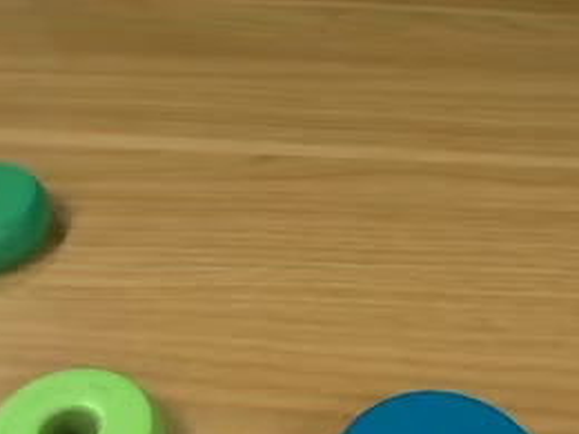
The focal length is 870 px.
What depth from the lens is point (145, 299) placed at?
341 millimetres

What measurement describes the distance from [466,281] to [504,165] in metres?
0.088

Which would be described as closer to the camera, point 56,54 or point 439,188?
point 439,188

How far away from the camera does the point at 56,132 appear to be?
431mm

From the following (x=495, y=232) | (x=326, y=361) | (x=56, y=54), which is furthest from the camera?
(x=56, y=54)

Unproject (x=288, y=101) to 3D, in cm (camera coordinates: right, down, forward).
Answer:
(0.0, -6.2, 45.8)

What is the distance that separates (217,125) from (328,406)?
7.20 inches

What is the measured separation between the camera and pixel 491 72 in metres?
0.487

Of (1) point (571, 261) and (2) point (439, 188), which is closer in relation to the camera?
(1) point (571, 261)

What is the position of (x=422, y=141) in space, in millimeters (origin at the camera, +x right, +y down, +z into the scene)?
(67, -38, 429)

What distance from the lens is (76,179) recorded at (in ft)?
1.314

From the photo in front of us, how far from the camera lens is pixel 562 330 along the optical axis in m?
0.328

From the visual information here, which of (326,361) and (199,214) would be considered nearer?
(326,361)

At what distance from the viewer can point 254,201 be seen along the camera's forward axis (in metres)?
0.389

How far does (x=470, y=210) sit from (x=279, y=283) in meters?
0.097

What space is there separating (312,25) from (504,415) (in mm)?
320

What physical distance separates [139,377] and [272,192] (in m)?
0.115

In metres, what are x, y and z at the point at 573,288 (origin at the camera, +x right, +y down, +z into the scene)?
(0.114, 0.029, 0.346)

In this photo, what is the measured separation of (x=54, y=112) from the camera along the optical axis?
44.6 centimetres

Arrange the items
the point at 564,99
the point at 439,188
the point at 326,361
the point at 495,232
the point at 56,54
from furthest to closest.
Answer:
the point at 56,54, the point at 564,99, the point at 439,188, the point at 495,232, the point at 326,361

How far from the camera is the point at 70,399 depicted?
277 mm

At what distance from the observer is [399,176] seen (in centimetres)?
40.4

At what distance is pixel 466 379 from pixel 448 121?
0.175 m
